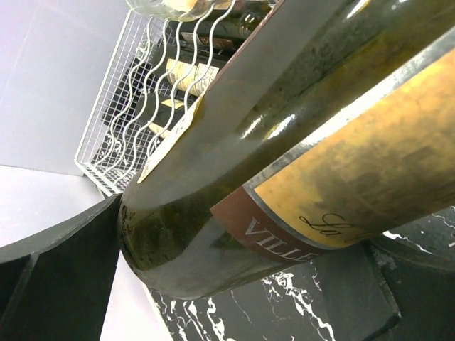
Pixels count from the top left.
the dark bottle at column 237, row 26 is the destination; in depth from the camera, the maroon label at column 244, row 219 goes farther
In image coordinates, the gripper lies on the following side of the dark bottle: left.
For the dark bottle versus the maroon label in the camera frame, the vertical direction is up.
